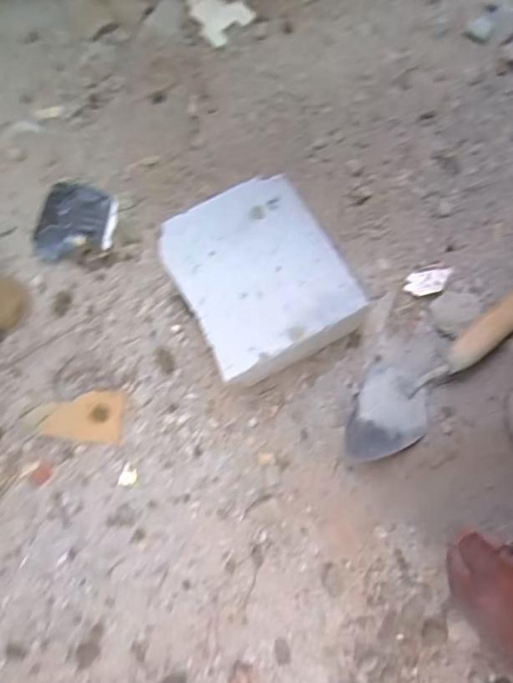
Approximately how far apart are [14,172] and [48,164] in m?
0.05

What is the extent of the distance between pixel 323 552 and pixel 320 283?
0.922ft

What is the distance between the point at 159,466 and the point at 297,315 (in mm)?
221

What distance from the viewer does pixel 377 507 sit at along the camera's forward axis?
52.6 cm

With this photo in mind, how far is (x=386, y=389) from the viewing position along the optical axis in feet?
1.72

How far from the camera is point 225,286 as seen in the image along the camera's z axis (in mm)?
516

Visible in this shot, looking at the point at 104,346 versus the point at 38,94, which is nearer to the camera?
the point at 104,346

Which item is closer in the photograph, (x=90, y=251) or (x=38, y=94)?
(x=90, y=251)

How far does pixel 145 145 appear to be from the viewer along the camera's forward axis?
0.65 m

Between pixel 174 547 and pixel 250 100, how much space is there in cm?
56.1

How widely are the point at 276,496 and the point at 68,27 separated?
0.72 meters

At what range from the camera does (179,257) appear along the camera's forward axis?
1.742 ft

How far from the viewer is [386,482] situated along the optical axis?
20.85 inches

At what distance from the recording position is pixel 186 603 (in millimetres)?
497

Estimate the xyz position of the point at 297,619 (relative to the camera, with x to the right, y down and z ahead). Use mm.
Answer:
(41, 277, 492)

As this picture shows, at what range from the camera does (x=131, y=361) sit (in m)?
0.57

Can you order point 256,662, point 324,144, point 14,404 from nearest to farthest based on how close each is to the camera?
point 256,662, point 14,404, point 324,144

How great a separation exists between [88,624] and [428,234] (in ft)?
1.88

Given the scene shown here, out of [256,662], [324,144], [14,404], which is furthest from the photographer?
[324,144]

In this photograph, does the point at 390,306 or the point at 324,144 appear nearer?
the point at 390,306

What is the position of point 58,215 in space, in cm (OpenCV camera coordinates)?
(-24.7, -15.7, 61.5)

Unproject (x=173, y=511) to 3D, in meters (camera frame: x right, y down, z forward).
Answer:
(-0.088, 0.180, 0.522)

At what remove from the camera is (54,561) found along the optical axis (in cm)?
51.0
